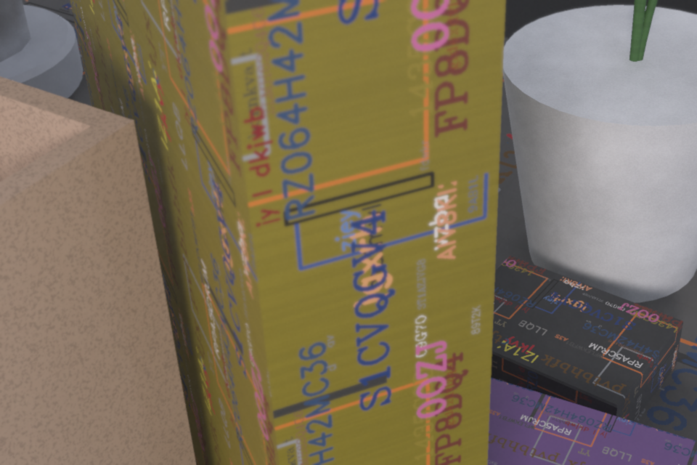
Say whether point (242, 439) is located less than 60cm from the camera that shot this.
Answer:
yes
Between the box at (579, 341) and point (327, 238), which is at greater depth?
Answer:
the box at (579, 341)
how far away is point (88, 296) from the camera in this shot
Report lengths in cm.
Answer:
26.7cm
